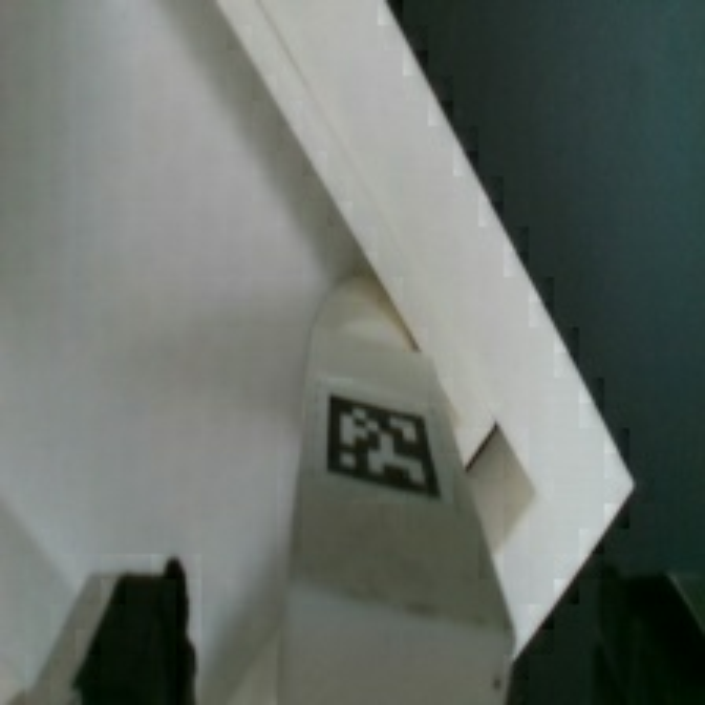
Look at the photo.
Operator: Can you tell me which is farther away, point x=514, y=45 or point x=332, y=382?
Robot: Point x=514, y=45
Operator: What's the z-distance of point x=429, y=590 from the camera?
Robot: About 2.7 inches
Operator: delta depth point x=80, y=256 vs point x=464, y=281?
Robot: About 0.9 inches
